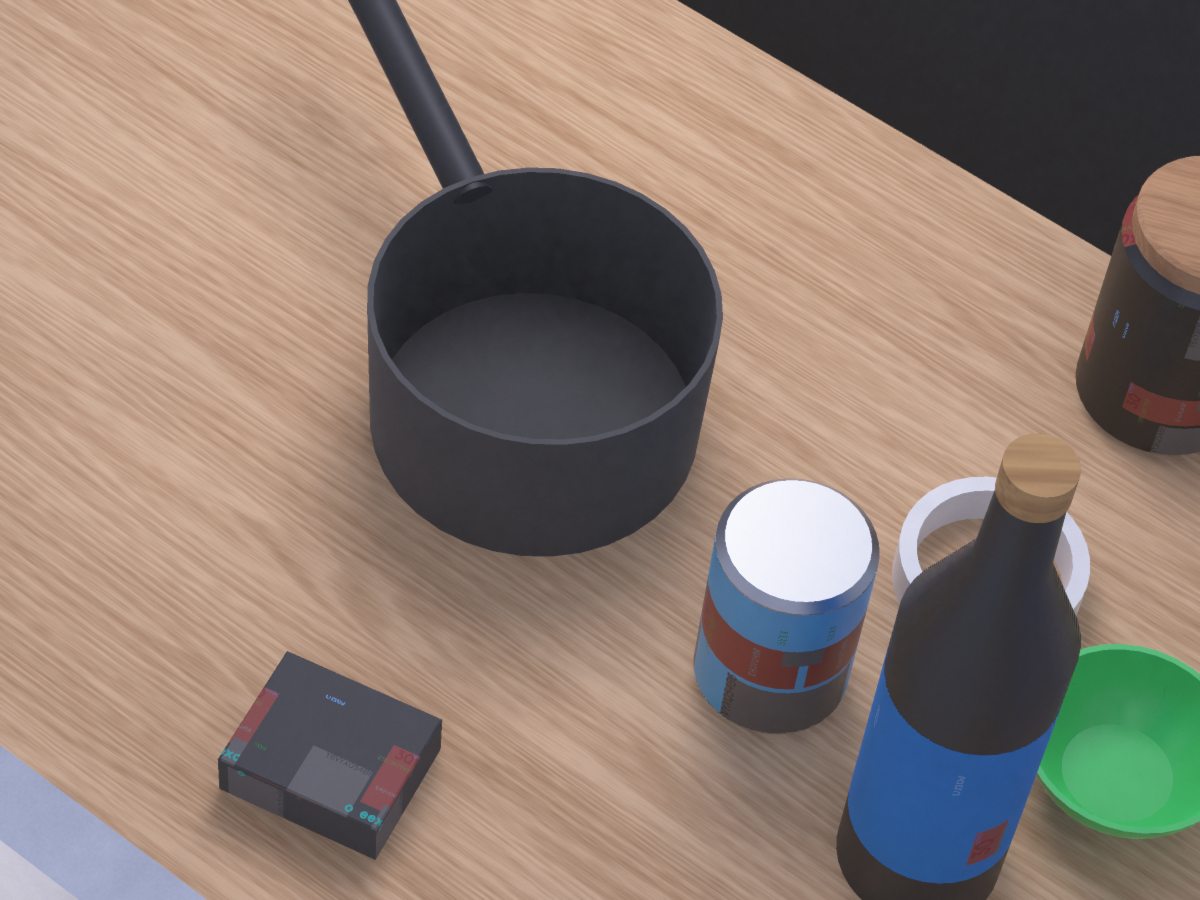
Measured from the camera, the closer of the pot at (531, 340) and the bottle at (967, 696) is the bottle.
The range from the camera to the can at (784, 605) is 1.3 m.
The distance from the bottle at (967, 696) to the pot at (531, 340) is 0.4 m.
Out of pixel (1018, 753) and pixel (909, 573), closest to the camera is pixel (1018, 753).
